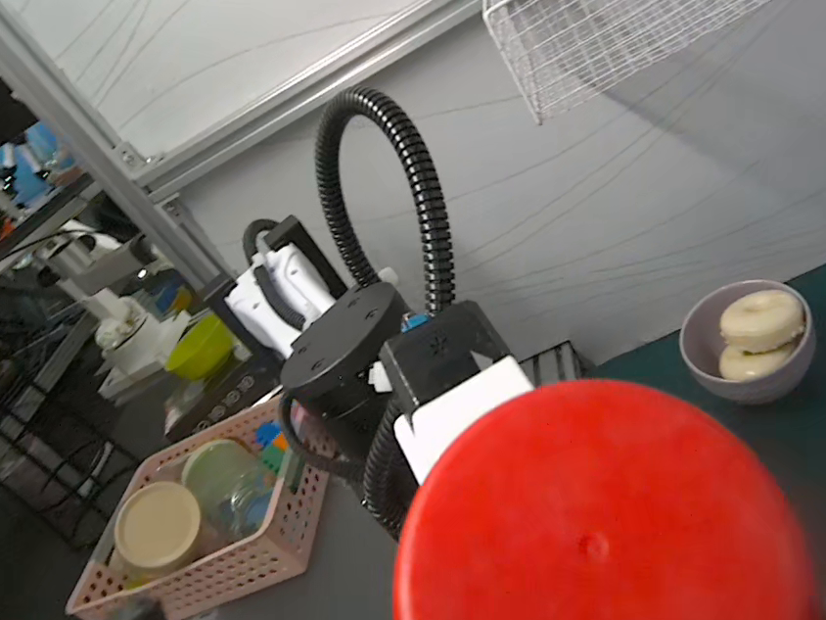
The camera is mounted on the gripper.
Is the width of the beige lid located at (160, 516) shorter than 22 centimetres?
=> yep
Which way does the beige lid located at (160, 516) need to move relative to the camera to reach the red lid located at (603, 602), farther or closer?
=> closer
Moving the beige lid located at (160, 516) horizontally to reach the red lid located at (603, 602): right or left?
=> right
